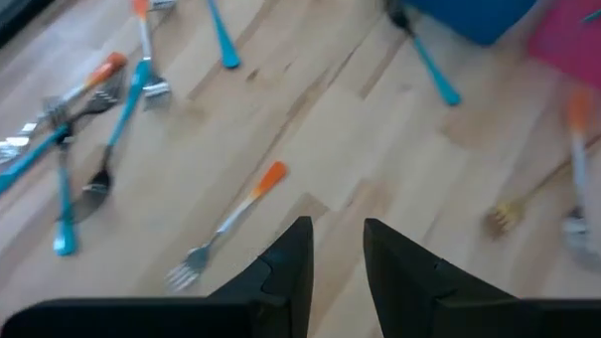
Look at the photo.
From the lens, the spot at (331, 299) is about 311mm away.
The range from the camera to the orange-handled fork @ (268, 180) is 347mm.
The orange-handled fork @ (268, 180) and the spot at (100, 131) sit about 200mm from each other.
Measured from the camera, the spot at (115, 125) is 370mm away.
The camera sees the spot at (100, 131) at a depth of 368mm.
